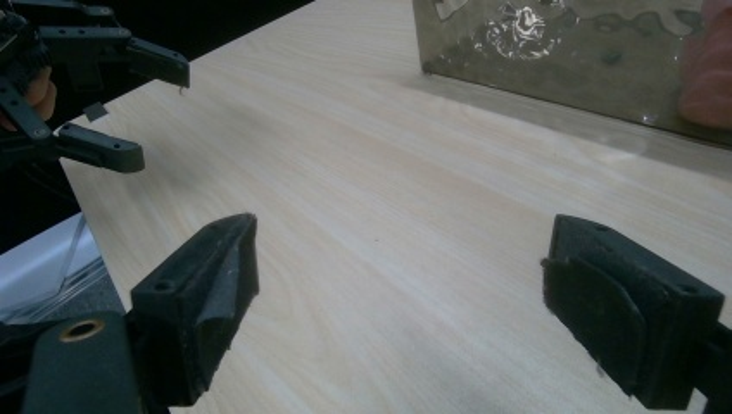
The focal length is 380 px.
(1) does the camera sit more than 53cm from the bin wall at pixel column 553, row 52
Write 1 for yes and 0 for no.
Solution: 0
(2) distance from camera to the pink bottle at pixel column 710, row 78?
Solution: 18.3cm.
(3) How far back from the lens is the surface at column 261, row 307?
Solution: 19.2cm.
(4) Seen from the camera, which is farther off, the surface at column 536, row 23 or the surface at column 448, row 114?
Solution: The surface at column 448, row 114.
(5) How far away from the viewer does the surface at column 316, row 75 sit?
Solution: 37.4cm.
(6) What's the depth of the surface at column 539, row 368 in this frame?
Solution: 14.4cm.
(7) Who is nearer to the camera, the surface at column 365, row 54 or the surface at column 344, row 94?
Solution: The surface at column 344, row 94.
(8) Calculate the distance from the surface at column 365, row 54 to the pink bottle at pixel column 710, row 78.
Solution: 28.0cm.
